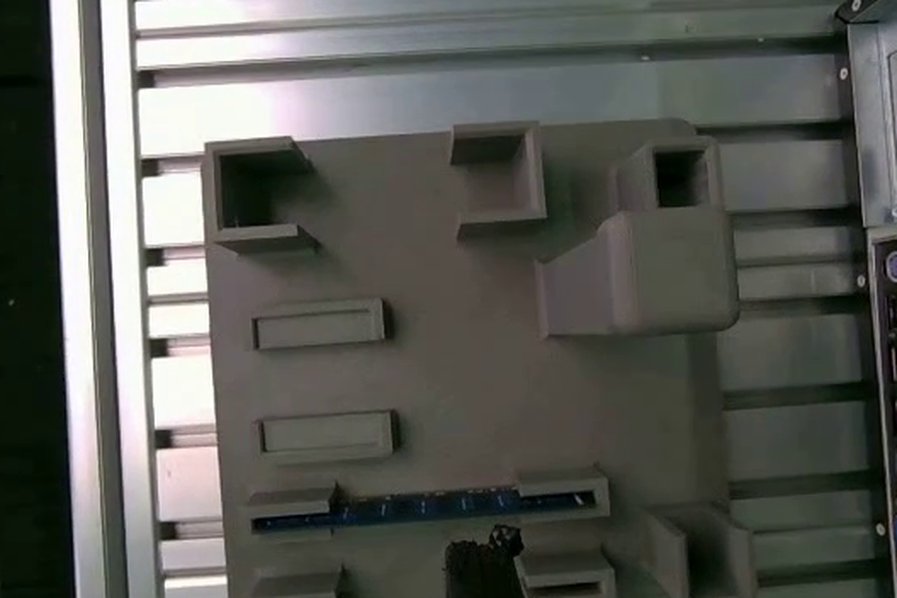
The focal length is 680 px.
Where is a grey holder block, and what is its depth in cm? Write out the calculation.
Pixel: (699, 552)
Opposite edges: (646, 563), (753, 552)
Apparent size = sqrt((753 - 646)^2 + (563 - 552)^2) = 108 px
Real size ≈ 4.2 cm
Depth = focal length * real size / apparent size = 680 * 4.2 / 108 = 26.4 cm
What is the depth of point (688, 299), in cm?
15.1
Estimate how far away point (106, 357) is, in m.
0.292
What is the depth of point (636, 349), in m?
0.290
